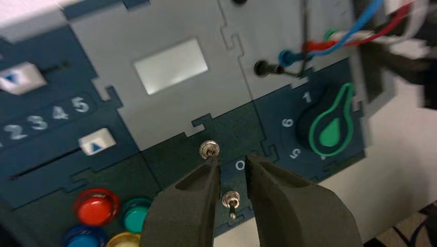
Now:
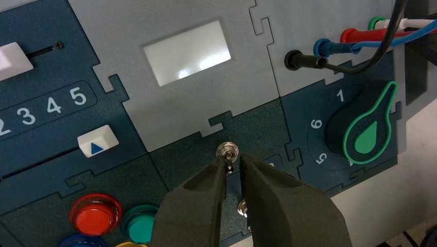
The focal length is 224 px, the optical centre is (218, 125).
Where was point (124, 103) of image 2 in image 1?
[118, 109]
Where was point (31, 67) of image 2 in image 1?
[46, 83]
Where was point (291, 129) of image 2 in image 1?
[265, 128]
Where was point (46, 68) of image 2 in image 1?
[55, 82]
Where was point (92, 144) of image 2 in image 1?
[92, 144]
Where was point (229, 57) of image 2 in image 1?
[206, 68]
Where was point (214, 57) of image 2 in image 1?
[193, 69]
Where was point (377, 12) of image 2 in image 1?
[330, 26]
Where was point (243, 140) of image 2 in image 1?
[223, 139]
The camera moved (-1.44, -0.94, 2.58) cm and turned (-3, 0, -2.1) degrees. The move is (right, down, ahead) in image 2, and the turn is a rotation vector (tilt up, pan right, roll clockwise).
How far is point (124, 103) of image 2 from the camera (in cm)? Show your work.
Match in image 1: (118, 109)
Lens distortion: small
Corrected for the turn = (118, 109) rotated by (3, 0, 2.1) degrees = (118, 93)
Parallax in y = 93 - 103 = -10 px
Pixels from centre = 93 - 125 = -32 px
Depth = (focal length * move down - pixels from centre * move ahead) / parallax = (224 * (-0.94) - (-32) * 2.58) / (-10) = (-210.56 - (-82.56)) / (-10) = -128 / (-10) = 12.8 cm
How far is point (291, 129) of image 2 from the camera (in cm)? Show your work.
Match in image 1: (265, 128)
Lens distortion: small
Corrected for the turn = (265, 128) rotated by (3, 0, 2.1) degrees = (265, 118)
Parallax in x = 265 - 291 = -26 px
Pixels from centre = 265 - 218 = 47 px
Depth = (focal length * move right - pixels from centre * move ahead) / parallax = (224 * (-1.44) - 47 * 2.58) / (-26) = (-322.56 - 121.26) / (-26) = -443.82 / (-26) = 17.1 cm
